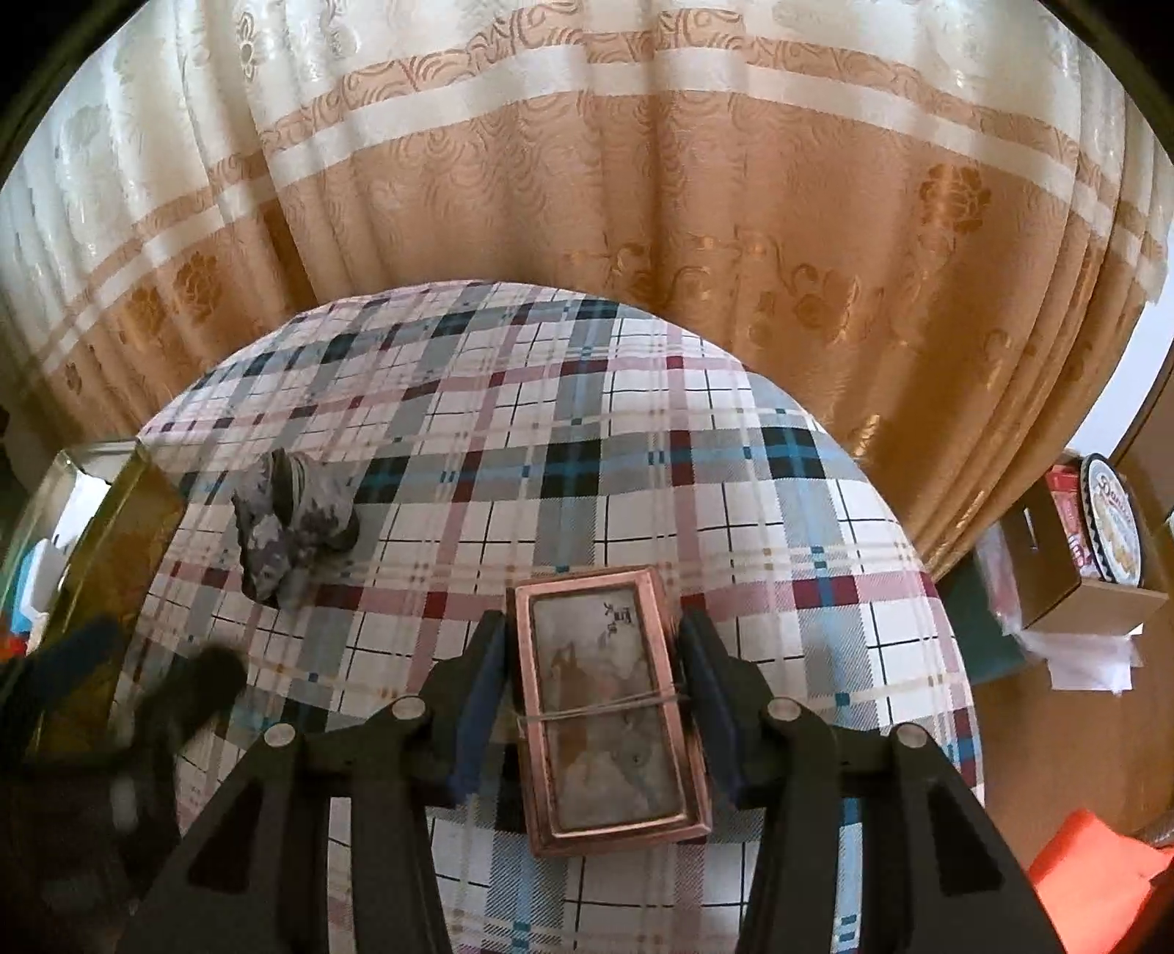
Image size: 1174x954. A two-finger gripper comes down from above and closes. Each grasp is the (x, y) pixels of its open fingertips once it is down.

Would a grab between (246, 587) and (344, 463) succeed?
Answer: Yes

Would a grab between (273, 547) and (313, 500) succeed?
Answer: No

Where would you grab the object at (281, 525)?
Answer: [[229, 564], [386, 471]]

